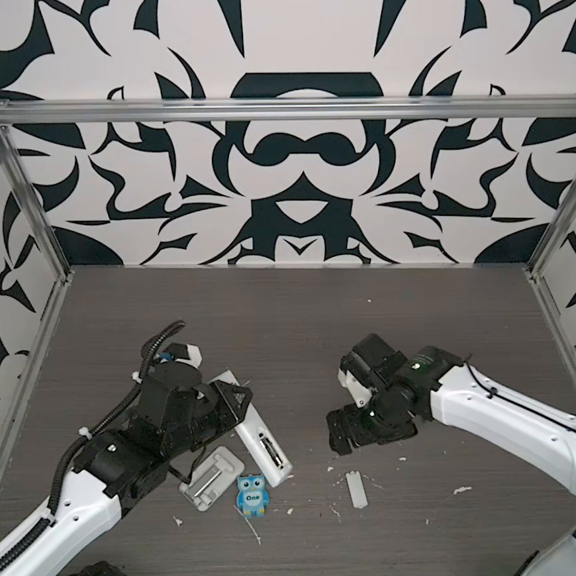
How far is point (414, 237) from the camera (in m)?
1.215
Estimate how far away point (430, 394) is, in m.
0.581
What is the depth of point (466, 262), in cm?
127.8
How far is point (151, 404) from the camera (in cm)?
56.8
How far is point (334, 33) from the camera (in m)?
0.863
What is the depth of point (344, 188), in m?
1.112
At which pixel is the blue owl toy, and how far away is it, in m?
(253, 496), 0.857 m
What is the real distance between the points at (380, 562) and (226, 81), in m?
0.881
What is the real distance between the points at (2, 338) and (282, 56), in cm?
77.6
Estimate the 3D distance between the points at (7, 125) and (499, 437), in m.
1.015
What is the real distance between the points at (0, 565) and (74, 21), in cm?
82.5
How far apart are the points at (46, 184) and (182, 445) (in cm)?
76.4
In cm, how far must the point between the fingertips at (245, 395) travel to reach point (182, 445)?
17.7
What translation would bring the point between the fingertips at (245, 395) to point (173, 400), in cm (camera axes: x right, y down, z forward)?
-6.9, -2.6, -20.3
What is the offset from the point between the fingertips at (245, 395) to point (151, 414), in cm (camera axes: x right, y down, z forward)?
-9.3, -1.0, -21.0
